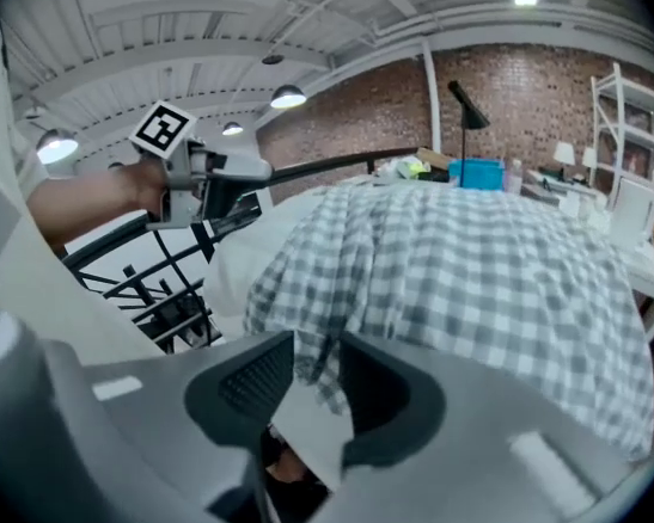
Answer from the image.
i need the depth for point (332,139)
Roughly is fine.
333 centimeters.

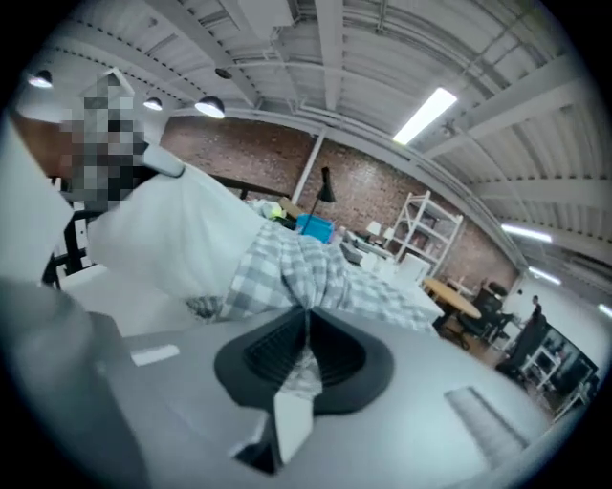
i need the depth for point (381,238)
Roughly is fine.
282 centimeters.

